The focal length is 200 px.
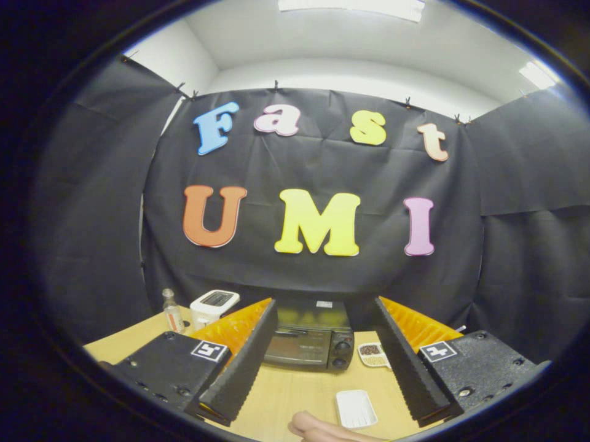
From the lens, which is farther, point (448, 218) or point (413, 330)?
point (448, 218)

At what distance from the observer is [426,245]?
73.3 centimetres

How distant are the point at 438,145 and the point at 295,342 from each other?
3.992ft

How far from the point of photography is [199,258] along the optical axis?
80.2 centimetres

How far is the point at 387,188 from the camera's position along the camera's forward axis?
0.811 meters

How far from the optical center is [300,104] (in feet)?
2.974

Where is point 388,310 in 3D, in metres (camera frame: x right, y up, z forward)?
(0.061, -0.070, 0.110)

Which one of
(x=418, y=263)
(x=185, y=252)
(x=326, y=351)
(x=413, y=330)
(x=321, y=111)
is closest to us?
(x=413, y=330)

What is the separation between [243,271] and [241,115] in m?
0.913

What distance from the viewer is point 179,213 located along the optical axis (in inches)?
33.10

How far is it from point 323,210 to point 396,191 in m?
0.352

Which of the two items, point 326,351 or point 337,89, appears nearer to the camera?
point 326,351

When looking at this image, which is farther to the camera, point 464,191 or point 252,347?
point 464,191

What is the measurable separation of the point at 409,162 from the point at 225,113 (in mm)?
1051

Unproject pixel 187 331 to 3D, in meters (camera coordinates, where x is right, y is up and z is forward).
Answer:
(-0.431, -0.463, 0.540)

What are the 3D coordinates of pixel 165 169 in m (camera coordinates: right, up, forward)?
(-0.733, 0.321, 0.873)

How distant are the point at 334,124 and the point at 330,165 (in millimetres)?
274

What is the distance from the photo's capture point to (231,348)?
0.076 meters

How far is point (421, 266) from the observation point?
0.725 meters

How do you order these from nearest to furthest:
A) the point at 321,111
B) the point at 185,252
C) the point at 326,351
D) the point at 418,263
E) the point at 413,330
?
the point at 413,330
the point at 326,351
the point at 418,263
the point at 185,252
the point at 321,111

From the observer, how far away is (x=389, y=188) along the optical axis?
0.809 m

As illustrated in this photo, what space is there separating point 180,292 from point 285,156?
89.1 centimetres

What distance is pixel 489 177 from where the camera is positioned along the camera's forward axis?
632mm
